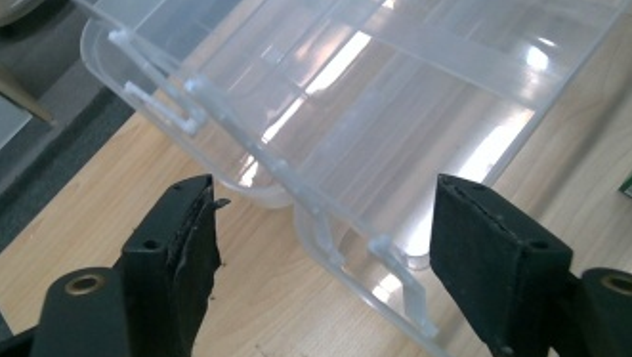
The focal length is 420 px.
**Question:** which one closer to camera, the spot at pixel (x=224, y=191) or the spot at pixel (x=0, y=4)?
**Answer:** the spot at pixel (x=224, y=191)

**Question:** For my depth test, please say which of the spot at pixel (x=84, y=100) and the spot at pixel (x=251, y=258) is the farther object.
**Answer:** the spot at pixel (x=84, y=100)

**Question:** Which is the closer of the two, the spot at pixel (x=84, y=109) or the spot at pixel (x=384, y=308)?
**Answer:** the spot at pixel (x=384, y=308)

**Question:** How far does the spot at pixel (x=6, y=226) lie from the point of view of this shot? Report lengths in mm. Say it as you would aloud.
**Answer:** one thousand one hundred sixty-six millimetres

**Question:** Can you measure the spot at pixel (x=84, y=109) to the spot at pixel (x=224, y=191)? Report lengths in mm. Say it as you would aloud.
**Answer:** one thousand one hundred sixty-three millimetres

